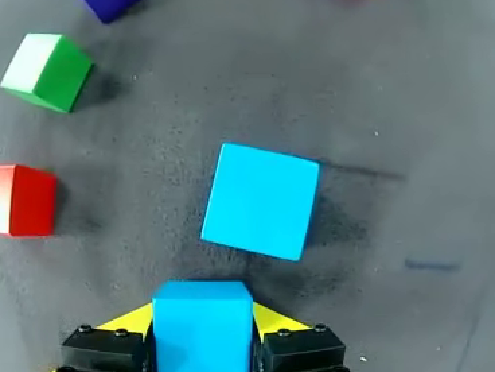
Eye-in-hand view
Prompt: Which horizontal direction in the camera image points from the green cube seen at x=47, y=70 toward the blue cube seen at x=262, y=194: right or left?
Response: right

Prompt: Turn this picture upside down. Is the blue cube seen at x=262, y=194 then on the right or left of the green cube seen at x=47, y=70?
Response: left

